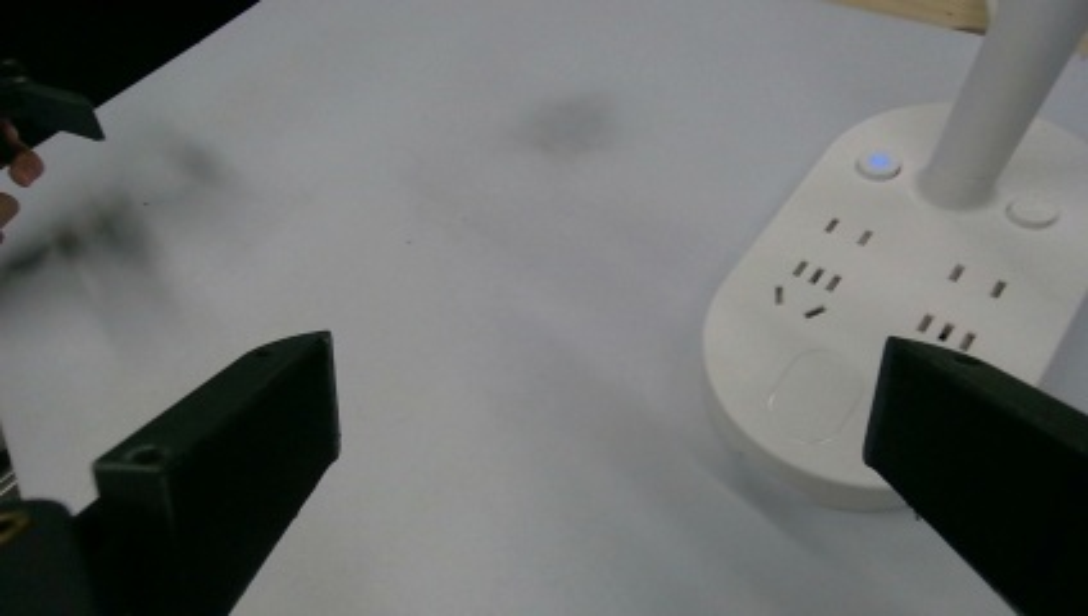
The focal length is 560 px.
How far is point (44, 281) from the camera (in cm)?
38.1
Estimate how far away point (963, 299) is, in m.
0.187
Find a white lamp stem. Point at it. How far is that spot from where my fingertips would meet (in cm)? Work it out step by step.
Where the fingertips would meet: pixel (587, 340), depth ≈ 11.2 cm
White lamp stem: pixel (1037, 32), depth ≈ 15.0 cm
Forward = object depth − fingertip depth = 15.0 − 11.2 = 3.8 cm
Right of the fingertips ≈ 12.5 cm
Down from the fingertips ≈ -8.1 cm
Straight-line distance = √(forward² + right² + down²) = √(3.8² + 12.5² + (-8.1)²) = 15.4 cm
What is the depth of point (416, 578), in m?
0.214
